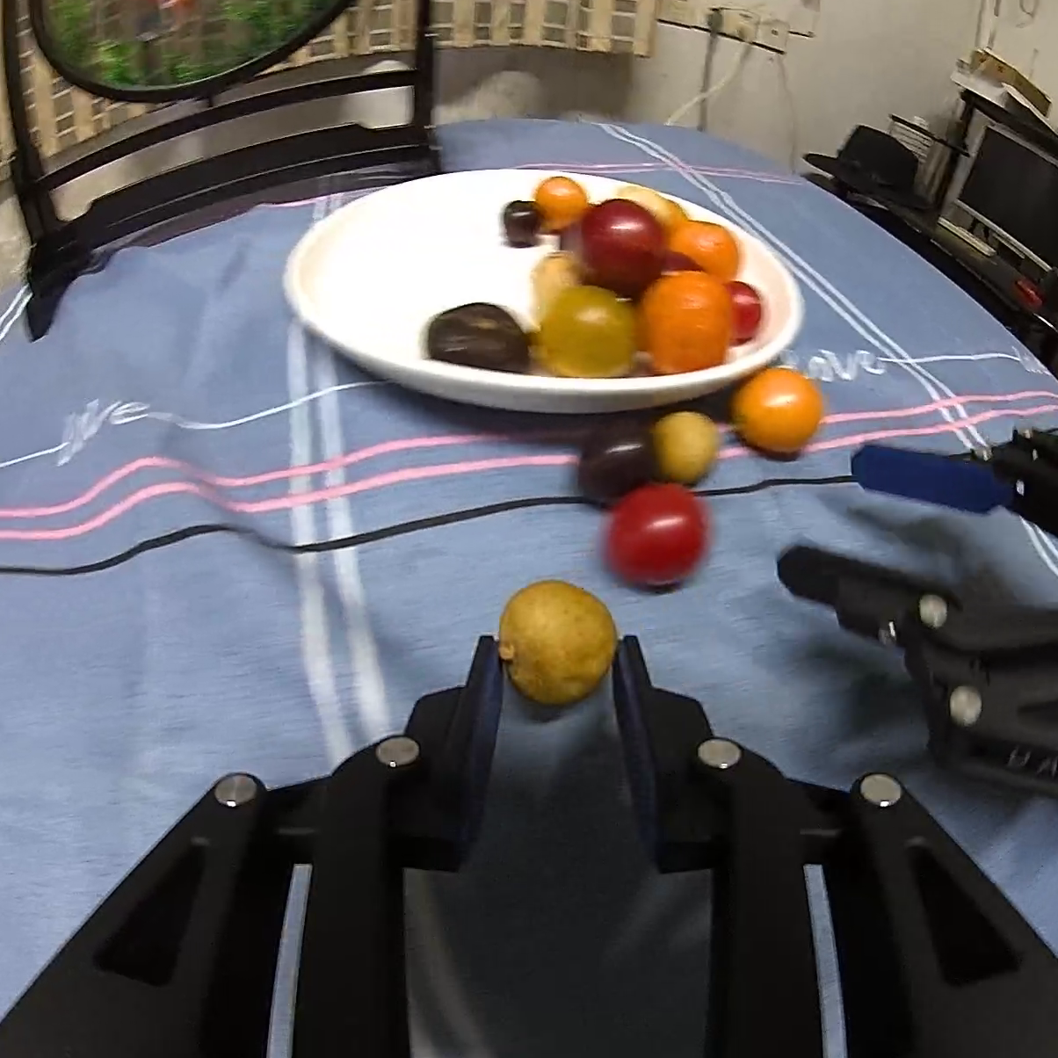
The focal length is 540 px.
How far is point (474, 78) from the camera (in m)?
0.777
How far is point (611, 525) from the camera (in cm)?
16.1
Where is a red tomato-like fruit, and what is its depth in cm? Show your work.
Location: (655, 544)
Edges: (656, 484), (656, 586)
Apparent size = 586 - 484 = 102 px
True size ≈ 3.0 cm
Distance from the camera = focal length · true size / apparent size = 540 · 3.0 / 102 = 15.9 cm
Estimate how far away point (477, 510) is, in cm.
17.5
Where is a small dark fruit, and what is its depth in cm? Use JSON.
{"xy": [518, 219], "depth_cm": 27.9}
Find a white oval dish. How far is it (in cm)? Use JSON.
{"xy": [411, 250], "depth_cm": 27.5}
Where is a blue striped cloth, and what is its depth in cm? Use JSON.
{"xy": [221, 416], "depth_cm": 19.5}
